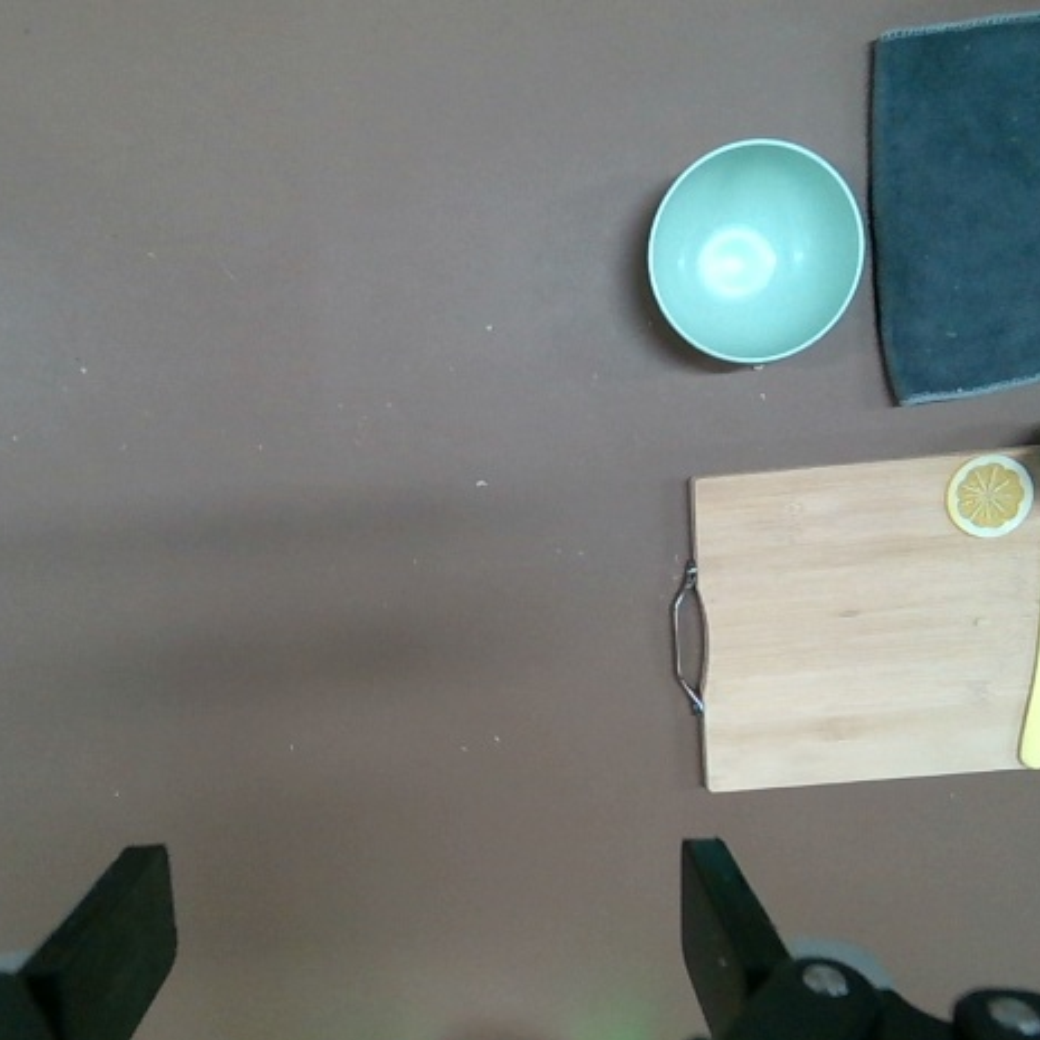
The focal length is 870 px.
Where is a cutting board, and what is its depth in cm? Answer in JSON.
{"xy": [884, 618], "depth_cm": 61.9}
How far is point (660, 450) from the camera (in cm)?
60.7
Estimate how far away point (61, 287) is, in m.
0.593
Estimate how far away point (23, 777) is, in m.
0.663
